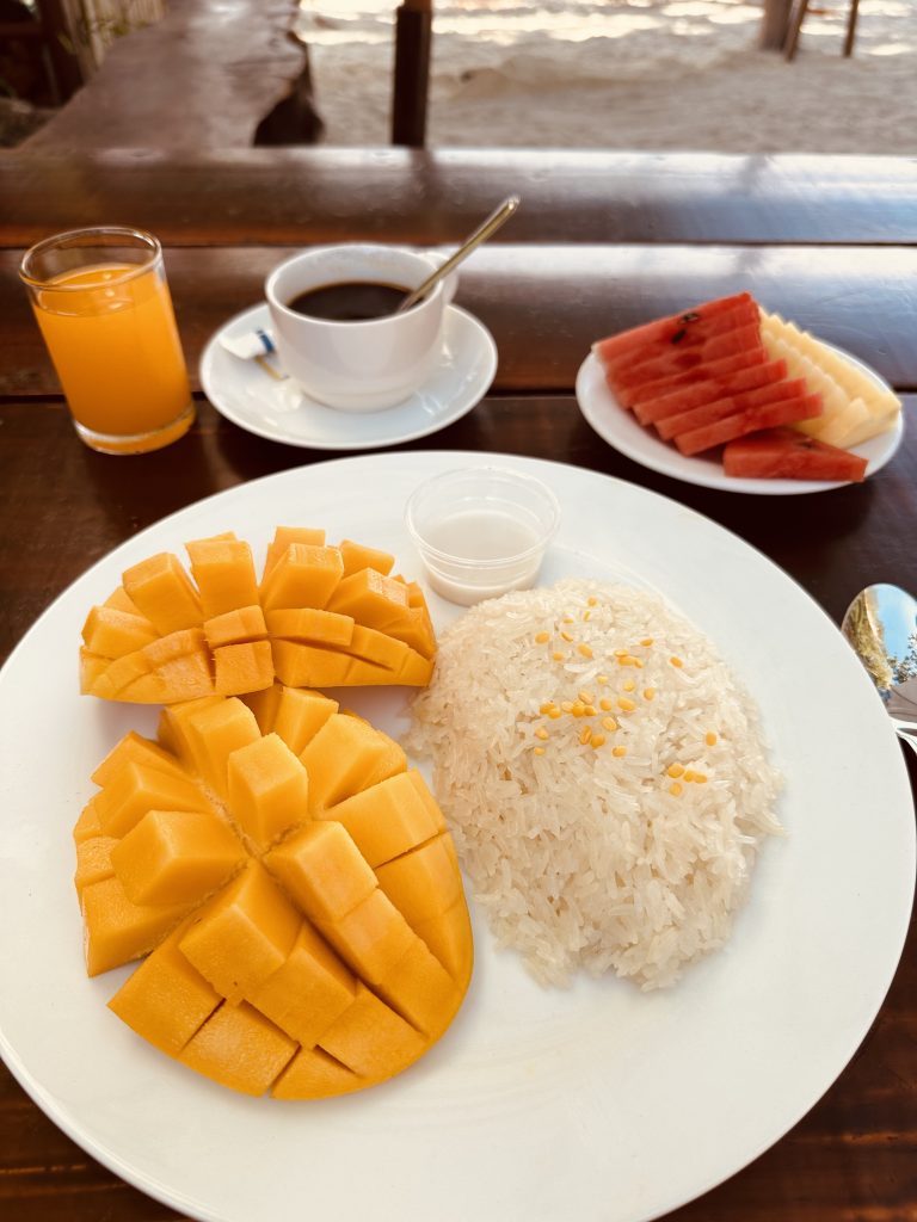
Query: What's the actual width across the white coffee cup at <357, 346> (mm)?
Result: Close to 79 mm.
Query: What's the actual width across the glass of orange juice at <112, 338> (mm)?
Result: Close to 56 mm.
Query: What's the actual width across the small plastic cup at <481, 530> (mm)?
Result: Close to 63 mm.
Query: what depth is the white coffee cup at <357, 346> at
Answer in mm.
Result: 510 mm or so.
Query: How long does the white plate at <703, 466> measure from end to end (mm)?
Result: It comes to about 131 mm.
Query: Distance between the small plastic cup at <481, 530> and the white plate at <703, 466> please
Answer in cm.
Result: Somewhere around 10.2 cm.
